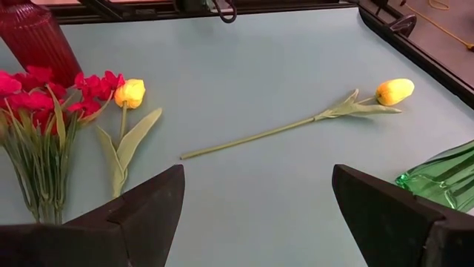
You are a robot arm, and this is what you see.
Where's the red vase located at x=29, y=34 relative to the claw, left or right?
Confirmed: left.
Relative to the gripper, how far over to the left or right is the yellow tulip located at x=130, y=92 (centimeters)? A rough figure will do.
Roughly 15 centimeters to the left.
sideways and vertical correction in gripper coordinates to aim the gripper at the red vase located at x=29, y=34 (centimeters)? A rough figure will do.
Move the gripper 25 centimeters to the left and 6 centimeters up.
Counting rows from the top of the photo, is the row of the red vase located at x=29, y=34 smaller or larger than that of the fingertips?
The row number is smaller for the red vase located at x=29, y=34.
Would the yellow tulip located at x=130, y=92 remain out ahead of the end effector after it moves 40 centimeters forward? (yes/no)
No
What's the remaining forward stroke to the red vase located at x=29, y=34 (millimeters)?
About 194 millimeters along the axis.
